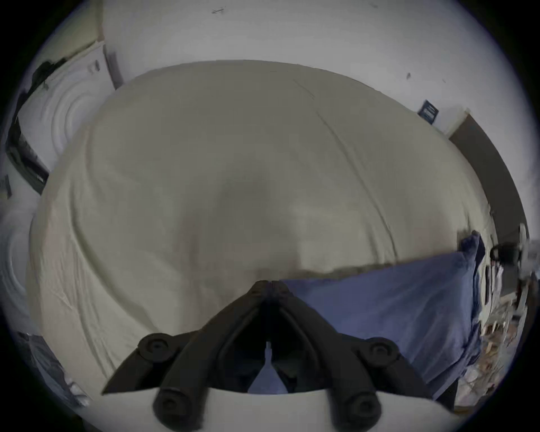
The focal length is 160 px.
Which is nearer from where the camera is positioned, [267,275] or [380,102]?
[267,275]

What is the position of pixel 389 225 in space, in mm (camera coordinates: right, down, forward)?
(147, 11, 162)

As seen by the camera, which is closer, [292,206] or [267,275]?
[267,275]

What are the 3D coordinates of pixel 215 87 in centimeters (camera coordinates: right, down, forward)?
(-12.2, -28.9, 26.5)

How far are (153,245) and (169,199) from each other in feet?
0.164

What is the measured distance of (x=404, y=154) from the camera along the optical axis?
0.241 metres

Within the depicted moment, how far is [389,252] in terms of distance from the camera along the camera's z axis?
0.148 m

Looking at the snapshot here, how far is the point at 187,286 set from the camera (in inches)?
4.56

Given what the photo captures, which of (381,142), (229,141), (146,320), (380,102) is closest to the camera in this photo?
(146,320)

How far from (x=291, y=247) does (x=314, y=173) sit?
9.3cm

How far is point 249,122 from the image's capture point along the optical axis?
20.7 cm

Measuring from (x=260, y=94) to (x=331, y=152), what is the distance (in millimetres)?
194

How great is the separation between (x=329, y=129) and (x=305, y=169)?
114 millimetres

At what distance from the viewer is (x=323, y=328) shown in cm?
5.8

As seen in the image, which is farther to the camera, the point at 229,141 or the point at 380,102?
the point at 380,102

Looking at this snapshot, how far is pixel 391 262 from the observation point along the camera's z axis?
0.470 feet

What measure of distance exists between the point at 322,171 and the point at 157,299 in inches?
8.67

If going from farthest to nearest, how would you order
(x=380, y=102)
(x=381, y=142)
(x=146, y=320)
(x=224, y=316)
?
(x=380, y=102)
(x=381, y=142)
(x=146, y=320)
(x=224, y=316)

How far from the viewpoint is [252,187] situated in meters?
0.161

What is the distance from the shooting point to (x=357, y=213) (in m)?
0.162

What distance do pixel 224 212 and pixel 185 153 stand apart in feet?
0.331

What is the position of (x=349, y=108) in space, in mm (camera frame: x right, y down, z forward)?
(184, -251, 285)

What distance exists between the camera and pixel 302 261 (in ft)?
0.446
